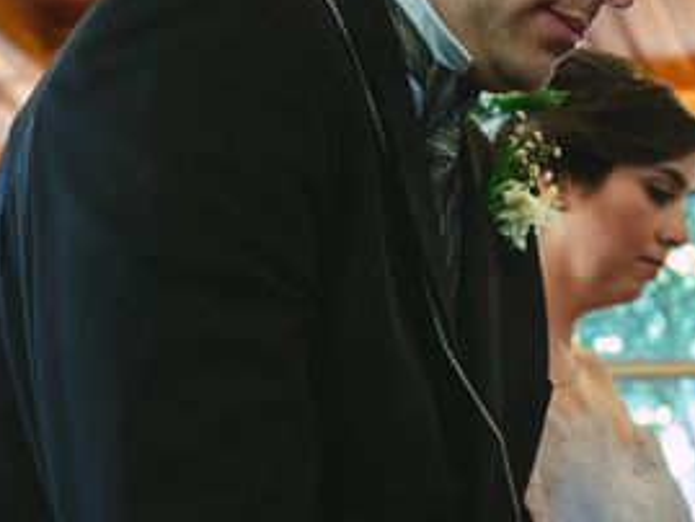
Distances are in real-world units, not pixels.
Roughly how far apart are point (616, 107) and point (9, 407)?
137 centimetres

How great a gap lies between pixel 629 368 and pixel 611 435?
19.1 feet

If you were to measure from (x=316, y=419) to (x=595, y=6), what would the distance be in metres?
0.48

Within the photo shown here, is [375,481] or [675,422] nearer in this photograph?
[375,481]

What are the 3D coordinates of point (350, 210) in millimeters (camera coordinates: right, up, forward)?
(2, 33, 908)

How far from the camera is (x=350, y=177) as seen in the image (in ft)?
2.99

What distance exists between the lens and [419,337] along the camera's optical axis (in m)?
0.96

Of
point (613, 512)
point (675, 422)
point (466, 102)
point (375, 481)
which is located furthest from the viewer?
point (675, 422)

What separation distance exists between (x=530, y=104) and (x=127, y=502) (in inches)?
36.5

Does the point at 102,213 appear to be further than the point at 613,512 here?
No

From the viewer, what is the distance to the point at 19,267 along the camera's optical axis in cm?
87

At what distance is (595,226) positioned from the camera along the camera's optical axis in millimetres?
2145

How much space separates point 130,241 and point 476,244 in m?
0.46

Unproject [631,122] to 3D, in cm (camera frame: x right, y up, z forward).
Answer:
(43, 21, 209)

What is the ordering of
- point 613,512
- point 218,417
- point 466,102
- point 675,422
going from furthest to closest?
point 675,422
point 613,512
point 466,102
point 218,417

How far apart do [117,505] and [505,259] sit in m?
0.59

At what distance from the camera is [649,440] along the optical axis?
2.39 meters

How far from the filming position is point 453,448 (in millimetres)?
973

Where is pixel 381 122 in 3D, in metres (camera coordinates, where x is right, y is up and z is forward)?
(0.02, 0.10, 0.96)

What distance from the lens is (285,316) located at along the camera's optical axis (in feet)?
2.65

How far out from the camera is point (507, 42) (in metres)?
1.12

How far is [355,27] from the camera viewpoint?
99 centimetres

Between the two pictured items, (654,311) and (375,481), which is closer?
(375,481)
